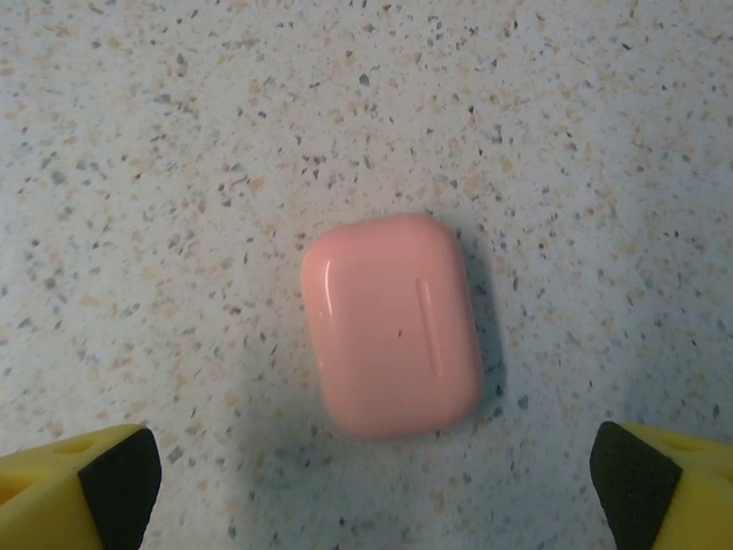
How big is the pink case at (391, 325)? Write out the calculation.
Physical size: about 5.7 cm
Edge pixels: (372, 220), (412, 433)
Size in pixels = sqrt((412 - 372)^2 + (433 - 220)^2) = 217 px
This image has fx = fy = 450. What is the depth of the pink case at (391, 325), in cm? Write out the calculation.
Distance from the camera = focal length * physical size / size in pixels = 450 * 5.7 / 217 = 11.8 cm
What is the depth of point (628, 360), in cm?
14.5
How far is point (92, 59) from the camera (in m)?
0.122
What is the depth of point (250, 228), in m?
0.129
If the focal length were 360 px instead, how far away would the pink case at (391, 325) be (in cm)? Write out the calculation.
Distance from the camera = focal length * physical size / size in pixels = 360 * 5.7 / 217 = 9.5 cm
